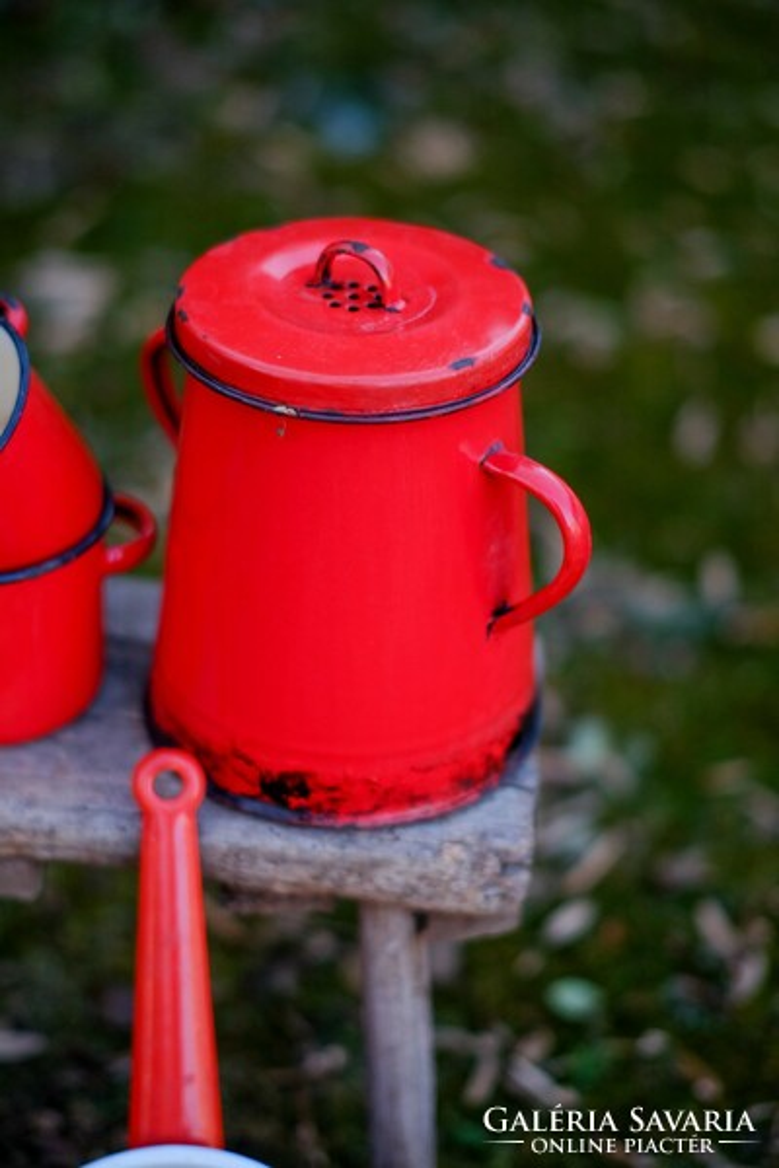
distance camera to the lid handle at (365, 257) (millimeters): 860
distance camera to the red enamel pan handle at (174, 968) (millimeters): 885
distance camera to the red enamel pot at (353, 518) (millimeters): 868
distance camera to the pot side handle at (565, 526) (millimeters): 864
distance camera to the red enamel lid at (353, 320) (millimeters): 870
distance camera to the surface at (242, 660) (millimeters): 901
